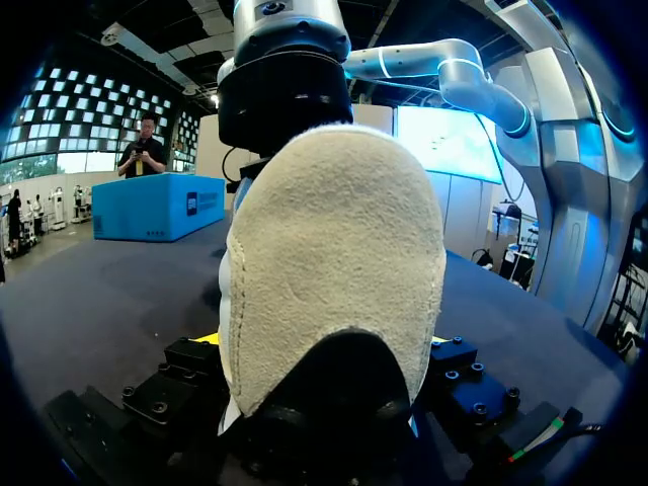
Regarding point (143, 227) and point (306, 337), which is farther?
point (143, 227)

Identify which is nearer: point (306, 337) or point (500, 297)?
point (306, 337)

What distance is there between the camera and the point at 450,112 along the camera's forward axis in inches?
56.25

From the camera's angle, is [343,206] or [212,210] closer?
[343,206]

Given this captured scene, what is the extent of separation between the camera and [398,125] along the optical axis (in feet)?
5.650

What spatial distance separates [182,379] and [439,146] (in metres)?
2.102

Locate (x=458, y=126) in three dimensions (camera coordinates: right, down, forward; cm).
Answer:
(123.9, -111.1, 142.4)

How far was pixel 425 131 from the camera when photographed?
1.594 meters

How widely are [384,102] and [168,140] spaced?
5.282 metres

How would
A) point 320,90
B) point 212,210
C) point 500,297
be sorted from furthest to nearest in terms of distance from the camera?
1. point 212,210
2. point 500,297
3. point 320,90

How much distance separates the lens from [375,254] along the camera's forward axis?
0.049 m

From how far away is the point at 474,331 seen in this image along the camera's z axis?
0.156m

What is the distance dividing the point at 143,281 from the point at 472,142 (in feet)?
7.239

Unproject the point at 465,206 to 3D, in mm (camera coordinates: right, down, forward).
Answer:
(1725, -506, 2132)

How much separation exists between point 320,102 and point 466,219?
274.8 centimetres

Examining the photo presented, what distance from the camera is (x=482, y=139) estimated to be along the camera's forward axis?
133.3cm

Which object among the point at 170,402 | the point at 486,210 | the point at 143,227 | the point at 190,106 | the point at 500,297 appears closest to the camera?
the point at 170,402

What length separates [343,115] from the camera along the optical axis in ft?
0.267

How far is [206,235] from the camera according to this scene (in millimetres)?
441

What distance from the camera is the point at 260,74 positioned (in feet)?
0.221

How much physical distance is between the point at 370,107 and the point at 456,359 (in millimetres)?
2416

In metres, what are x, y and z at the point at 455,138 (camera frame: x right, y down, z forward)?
(1.196, -0.988, 1.468)

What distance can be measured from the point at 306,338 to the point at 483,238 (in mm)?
3114
